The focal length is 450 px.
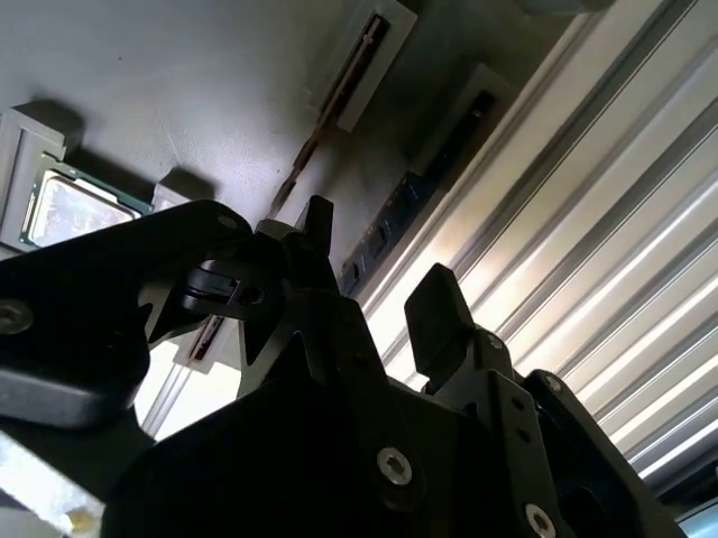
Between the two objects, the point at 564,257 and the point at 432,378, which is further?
the point at 564,257

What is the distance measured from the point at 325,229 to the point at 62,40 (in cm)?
10.0

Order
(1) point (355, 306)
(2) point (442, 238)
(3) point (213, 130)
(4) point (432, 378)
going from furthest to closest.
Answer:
1. (2) point (442, 238)
2. (3) point (213, 130)
3. (4) point (432, 378)
4. (1) point (355, 306)

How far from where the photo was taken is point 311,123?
148 mm

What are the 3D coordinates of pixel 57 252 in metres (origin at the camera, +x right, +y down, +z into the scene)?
(-0.052, -0.003, 0.077)

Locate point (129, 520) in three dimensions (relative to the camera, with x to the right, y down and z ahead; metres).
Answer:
(-0.026, 0.029, 0.051)

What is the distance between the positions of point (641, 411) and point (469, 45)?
0.206 m

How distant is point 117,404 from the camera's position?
0.065 m

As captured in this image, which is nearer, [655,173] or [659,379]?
[655,173]

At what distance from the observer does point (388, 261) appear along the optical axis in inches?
7.12

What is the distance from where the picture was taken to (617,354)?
21.1cm

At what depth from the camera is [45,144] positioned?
0.465 feet

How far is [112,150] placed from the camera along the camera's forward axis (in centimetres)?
15.2

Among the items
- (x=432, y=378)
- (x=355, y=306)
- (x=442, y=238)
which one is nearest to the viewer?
(x=355, y=306)

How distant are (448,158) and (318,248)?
49 millimetres

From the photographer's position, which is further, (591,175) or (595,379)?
(595,379)

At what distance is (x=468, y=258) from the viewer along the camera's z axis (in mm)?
183

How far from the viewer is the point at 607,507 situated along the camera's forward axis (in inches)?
3.28

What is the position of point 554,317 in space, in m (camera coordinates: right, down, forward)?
(0.089, 0.022, 0.199)

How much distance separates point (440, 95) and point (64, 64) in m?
0.120

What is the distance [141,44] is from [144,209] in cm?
5.2

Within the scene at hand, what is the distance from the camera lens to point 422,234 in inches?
6.98

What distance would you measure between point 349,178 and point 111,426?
0.374 ft
